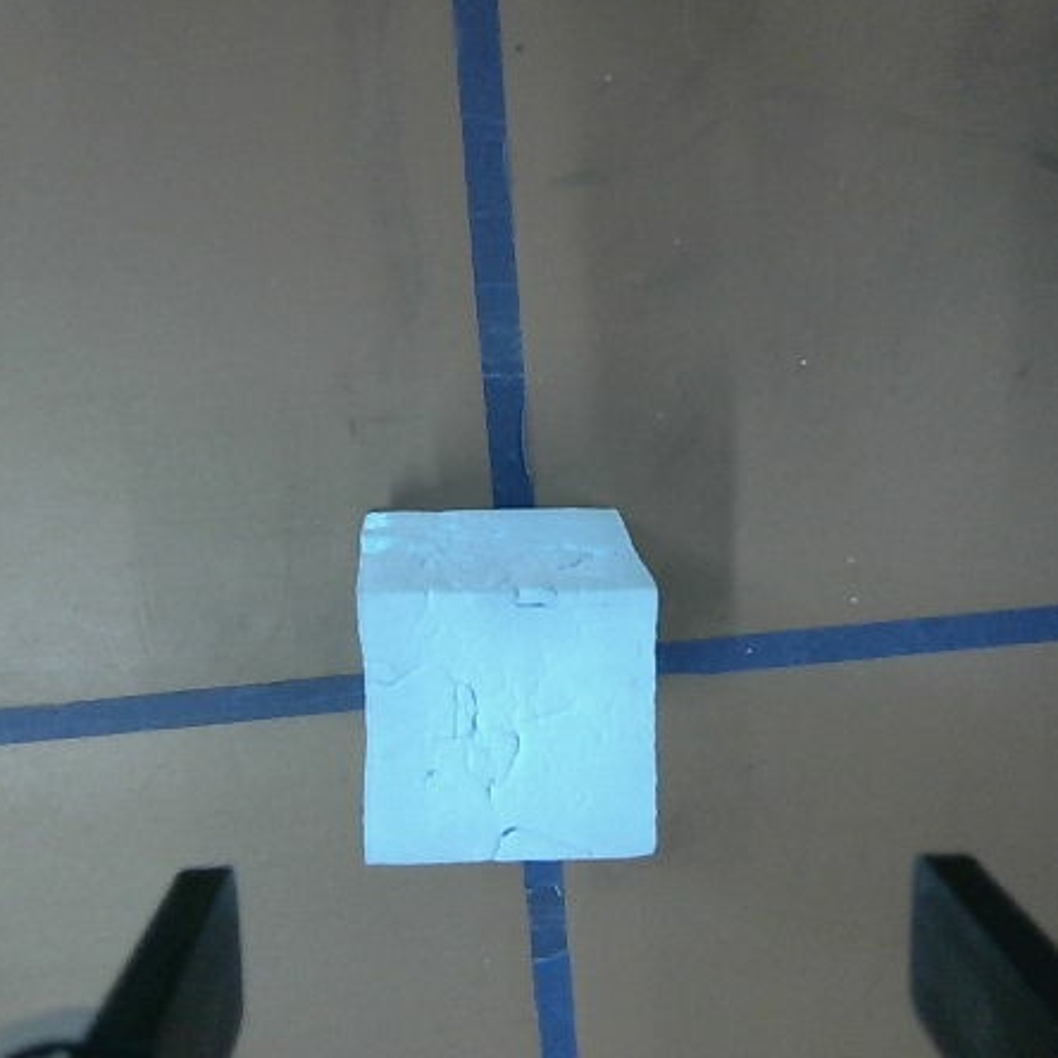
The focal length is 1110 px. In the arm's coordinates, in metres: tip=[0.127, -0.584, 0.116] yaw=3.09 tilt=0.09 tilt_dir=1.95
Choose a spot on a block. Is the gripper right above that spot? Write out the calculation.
Block: pixel (506, 618)
Where the gripper would land: (533, 715)
Offset right in the picture ≈ -0.005 m
Offset up in the picture ≈ 0.021 m
Picture right, in the arm's axes = (cos(yaw), sin(yaw)) = (cos(3.09), sin(3.09)) = (-0.999, 0.052)
Picture up, in the arm's axes = (-sin(yaw), cos(yaw)) = (-0.052, -0.999)
Move = offset right × picture right + offset up × picture up = -0.005 × (-0.999, 0.052) + 0.021 × (-0.052, -0.999) = (0.004, -0.021) m
Target = tip + move = (0.127, -0.584) + (0.004, -0.021) = (0.131, -0.605) m
Distance to move = √(0.004² + (-0.021)²) = 0.021 m
Lined up (within 0.02 m)? 0.021 ≥ 0.02, so no
